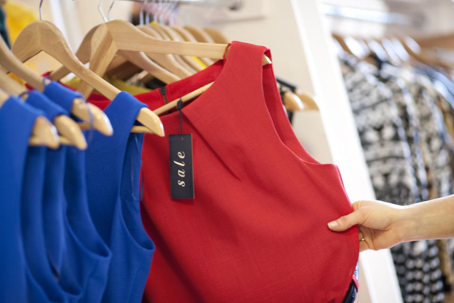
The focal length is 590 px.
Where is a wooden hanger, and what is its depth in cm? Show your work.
Position in the image: (144, 42)
Edge pixels: (92, 41), (268, 58)
Size in the image = √((268 − 92)² + (58 − 41)²) = 177 px
Physical size ≈ 29.4 cm
Distance = focal length × physical size / size in the image = 590 × 29.4 / 177 = 98.0 cm
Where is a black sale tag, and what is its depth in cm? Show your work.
Position in the image: (181, 166)
Edge pixels: (180, 134), (182, 198)
Size in the image = √((182 − 180)² + (198 − 134)²) = 64 px
Physical size ≈ 10.4 cm
Distance = focal length × physical size / size in the image = 590 × 10.4 / 64 = 95.9 cm
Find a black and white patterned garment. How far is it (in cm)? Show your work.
Position in the image: (409, 128)
Edge pixels: (391, 74), (428, 198)
Size in the image = √((428 − 391)² + (198 − 74)²) = 129 px
Physical size ≈ 39.2 cm
Distance = focal length × physical size / size in the image = 590 × 39.2 / 129 = 179.3 cm
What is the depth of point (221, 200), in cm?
95.2
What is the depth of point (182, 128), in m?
0.979
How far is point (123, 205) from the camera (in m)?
0.889
